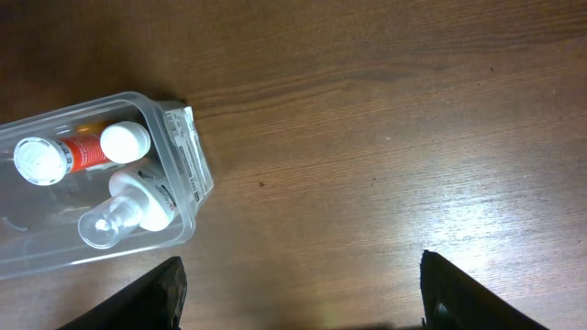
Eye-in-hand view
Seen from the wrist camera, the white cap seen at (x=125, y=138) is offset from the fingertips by 12.3 centimetres left.
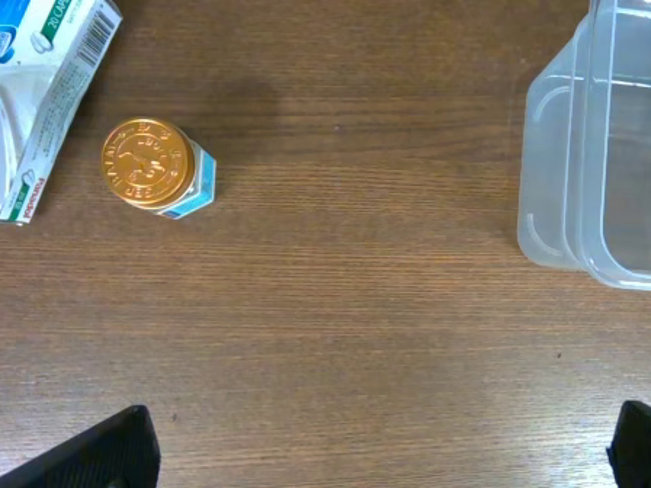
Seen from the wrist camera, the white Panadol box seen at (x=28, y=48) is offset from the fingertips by 17.1 centimetres left.
